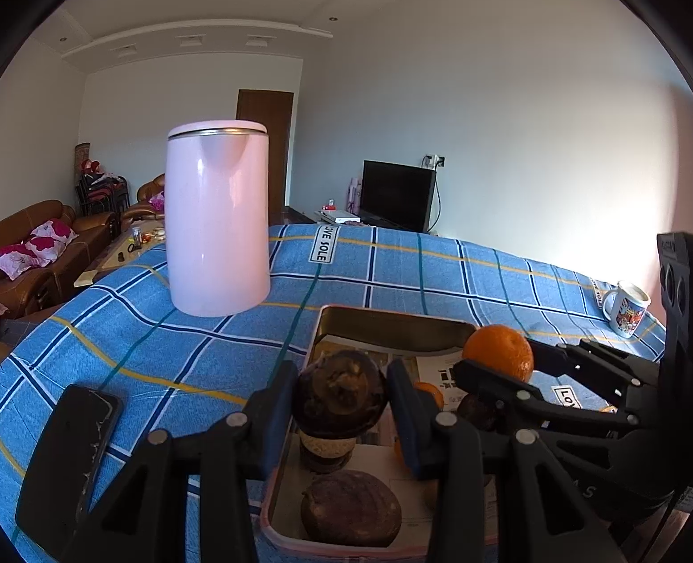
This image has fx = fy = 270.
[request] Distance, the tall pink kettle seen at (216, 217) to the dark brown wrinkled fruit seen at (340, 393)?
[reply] ~23.0 centimetres
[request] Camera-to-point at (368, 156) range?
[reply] ~231.6 centimetres
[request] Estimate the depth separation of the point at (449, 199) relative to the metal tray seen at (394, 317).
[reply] ~138.2 centimetres
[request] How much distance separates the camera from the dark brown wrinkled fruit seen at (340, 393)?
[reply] ~9.3 centimetres
